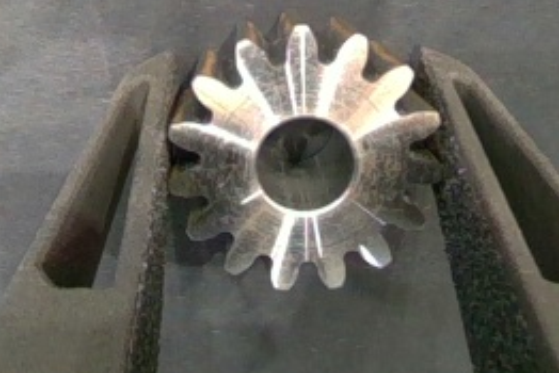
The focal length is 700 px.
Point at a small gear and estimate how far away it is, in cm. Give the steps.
Position in the image: (308, 167)
Edges: (186, 149), (429, 159)
Apparent size = sqrt((429 - 186)**2 + (159 - 149)**2) = 243 px
Physical size ~ 3.7 cm
Distance = focal length * physical size / apparent size = 700 * 3.7 / 243 = 10.7 cm
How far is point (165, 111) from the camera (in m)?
0.108
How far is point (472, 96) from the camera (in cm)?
10.5
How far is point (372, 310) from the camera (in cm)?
13.8
